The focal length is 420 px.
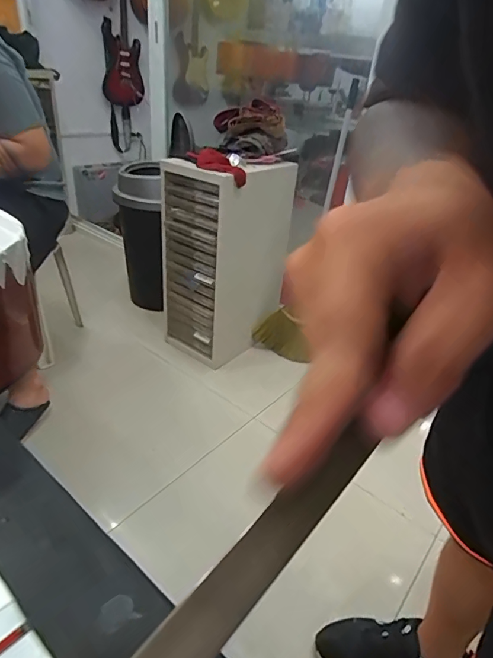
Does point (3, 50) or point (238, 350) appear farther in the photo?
point (238, 350)

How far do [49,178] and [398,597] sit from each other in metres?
1.55

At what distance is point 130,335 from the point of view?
2046mm

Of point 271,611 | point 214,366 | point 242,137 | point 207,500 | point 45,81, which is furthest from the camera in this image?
point 45,81

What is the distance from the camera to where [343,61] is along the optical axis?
1.79 metres

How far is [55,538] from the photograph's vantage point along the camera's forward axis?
22.4cm

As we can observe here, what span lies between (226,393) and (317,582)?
33.67 inches

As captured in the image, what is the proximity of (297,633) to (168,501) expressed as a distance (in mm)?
430

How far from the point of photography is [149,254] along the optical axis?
1.76 metres

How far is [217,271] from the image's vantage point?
4.793 feet

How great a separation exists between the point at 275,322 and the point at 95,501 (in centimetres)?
93.6

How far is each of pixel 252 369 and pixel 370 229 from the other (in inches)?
64.18

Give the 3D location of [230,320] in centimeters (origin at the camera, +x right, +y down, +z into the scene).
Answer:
(-5.9, -3.0, 160.0)

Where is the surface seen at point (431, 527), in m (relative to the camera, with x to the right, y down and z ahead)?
(0.481, 0.516, 1.100)

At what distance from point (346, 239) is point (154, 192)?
1.66m

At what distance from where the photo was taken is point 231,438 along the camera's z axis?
1.31 meters

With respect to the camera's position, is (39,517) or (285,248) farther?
(285,248)

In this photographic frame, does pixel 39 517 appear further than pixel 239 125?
No

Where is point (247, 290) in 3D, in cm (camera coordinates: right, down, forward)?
(0.6, -15.1, 164.6)

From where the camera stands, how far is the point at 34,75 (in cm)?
219.0

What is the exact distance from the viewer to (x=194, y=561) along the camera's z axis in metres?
1.05

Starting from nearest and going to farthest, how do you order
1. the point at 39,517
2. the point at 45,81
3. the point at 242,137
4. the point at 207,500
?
the point at 39,517 → the point at 207,500 → the point at 242,137 → the point at 45,81

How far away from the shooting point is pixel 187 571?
1.03 metres
